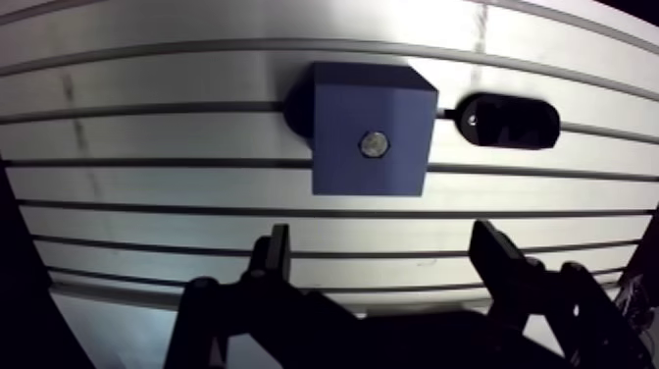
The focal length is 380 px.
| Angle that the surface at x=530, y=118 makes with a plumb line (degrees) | 18 |
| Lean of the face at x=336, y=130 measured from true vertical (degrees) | 90 |
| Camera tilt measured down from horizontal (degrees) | 59 |
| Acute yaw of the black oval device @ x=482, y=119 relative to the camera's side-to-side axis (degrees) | 3 |
